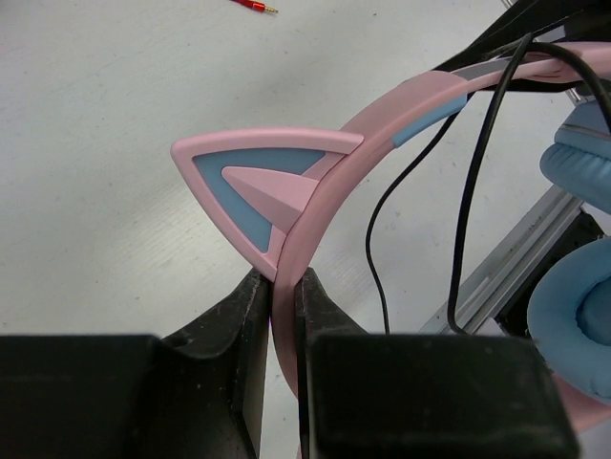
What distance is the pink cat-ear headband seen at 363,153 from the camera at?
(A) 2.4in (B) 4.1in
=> (B)
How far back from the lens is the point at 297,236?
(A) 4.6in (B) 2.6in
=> (A)
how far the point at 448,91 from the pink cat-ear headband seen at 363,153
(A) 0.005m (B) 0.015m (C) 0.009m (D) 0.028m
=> (D)
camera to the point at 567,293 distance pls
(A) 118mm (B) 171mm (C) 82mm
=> (B)
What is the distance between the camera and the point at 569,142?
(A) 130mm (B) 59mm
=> (A)
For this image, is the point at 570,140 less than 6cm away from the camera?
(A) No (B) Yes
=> (A)
